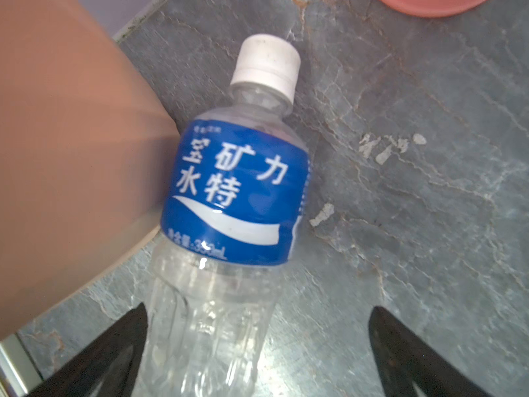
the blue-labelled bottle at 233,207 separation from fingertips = 1.9 inches
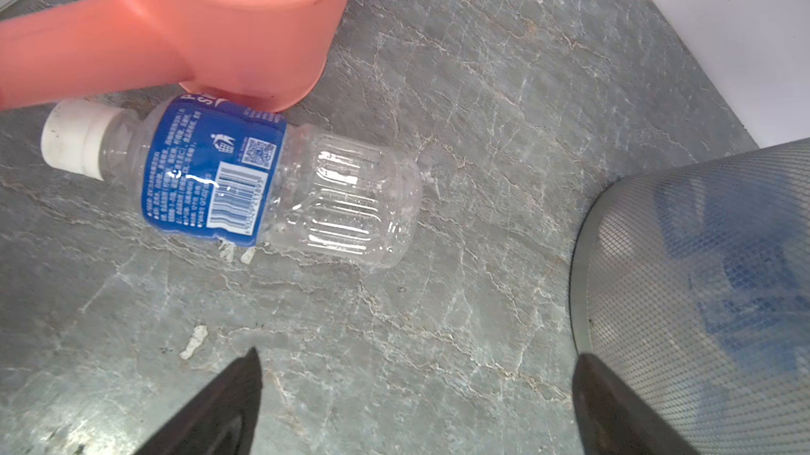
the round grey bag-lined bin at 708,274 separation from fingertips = 8.0 inches
